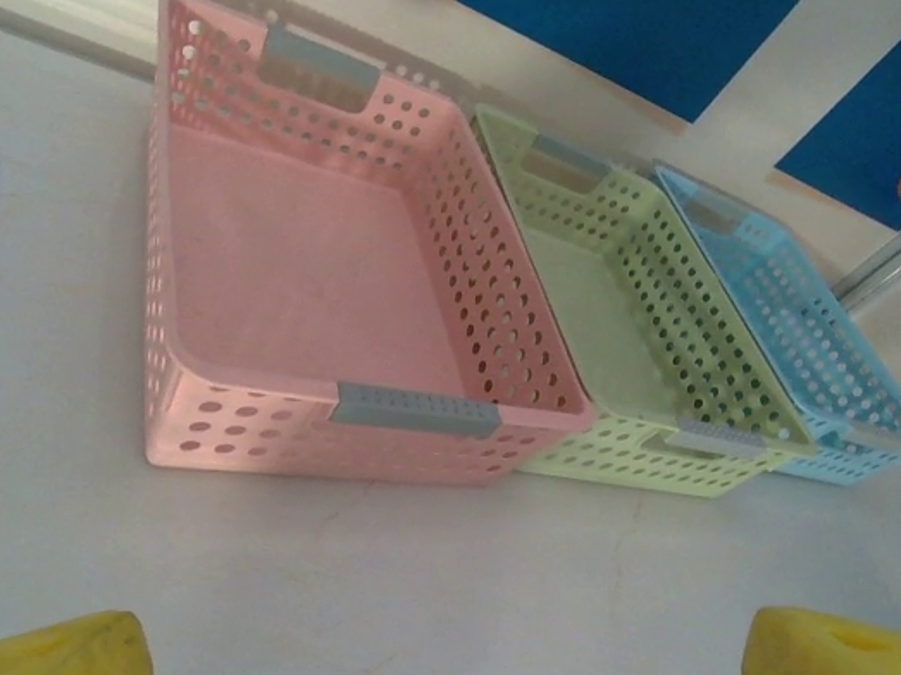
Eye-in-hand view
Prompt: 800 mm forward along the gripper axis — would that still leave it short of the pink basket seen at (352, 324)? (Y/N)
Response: N

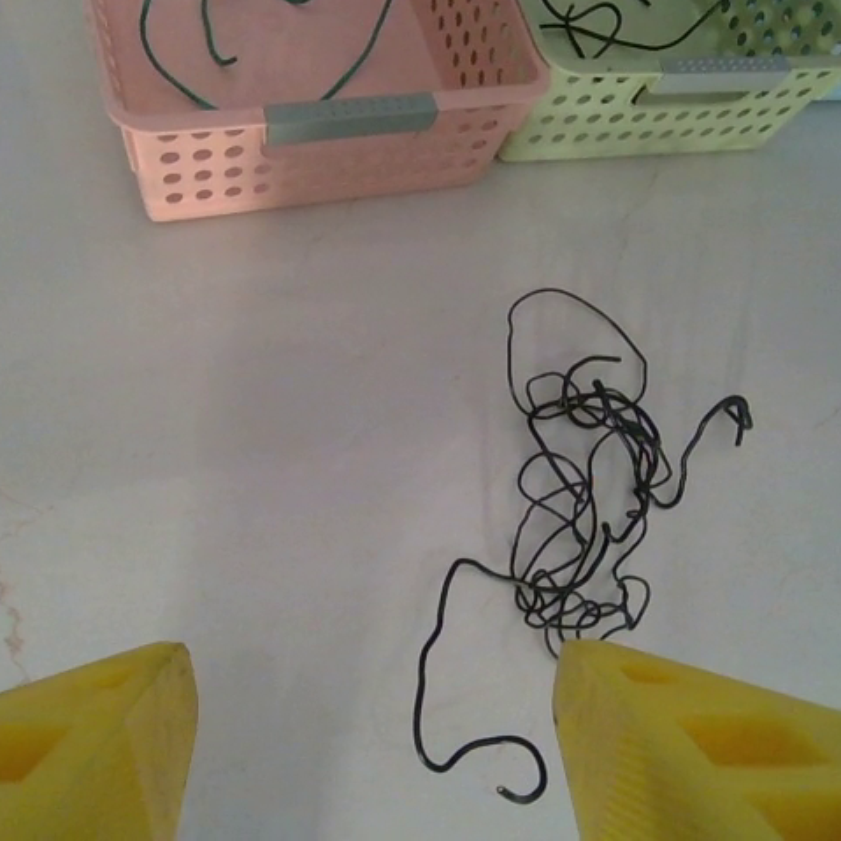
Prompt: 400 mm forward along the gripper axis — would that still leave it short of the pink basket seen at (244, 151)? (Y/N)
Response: N

